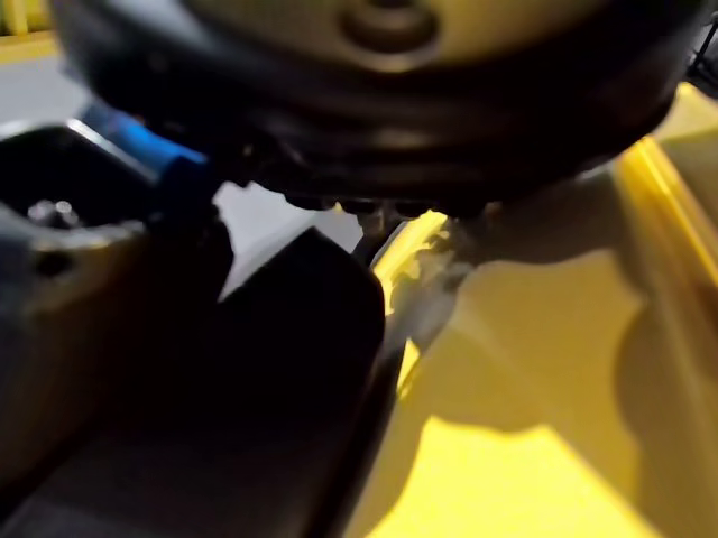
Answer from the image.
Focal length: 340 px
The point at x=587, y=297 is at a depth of 2.5 inches.
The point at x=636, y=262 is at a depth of 2.5 inches.
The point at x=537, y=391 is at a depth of 2.2 inches.
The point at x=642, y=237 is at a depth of 2.6 inches.
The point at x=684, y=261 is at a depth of 2.4 inches.
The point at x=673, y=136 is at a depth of 3.6 inches.
